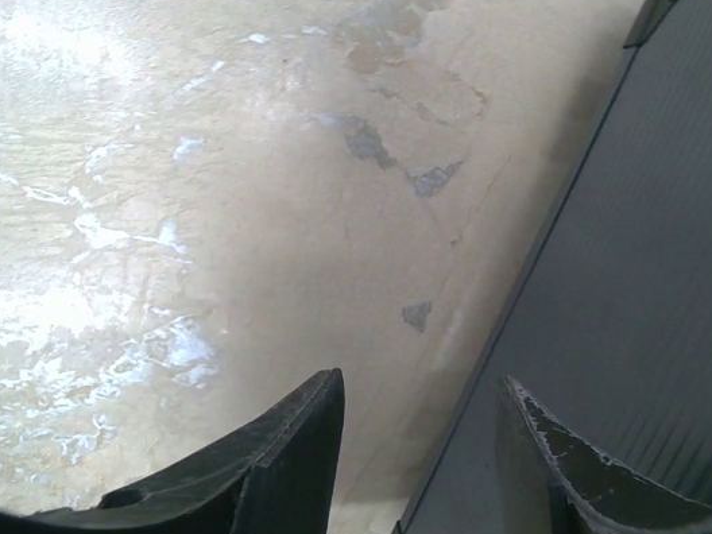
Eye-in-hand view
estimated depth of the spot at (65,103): 23 cm
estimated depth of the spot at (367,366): 30 cm
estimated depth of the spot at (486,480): 27 cm
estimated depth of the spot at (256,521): 8 cm
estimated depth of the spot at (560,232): 28 cm
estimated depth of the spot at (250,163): 26 cm
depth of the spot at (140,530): 5 cm
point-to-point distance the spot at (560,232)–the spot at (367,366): 12 cm
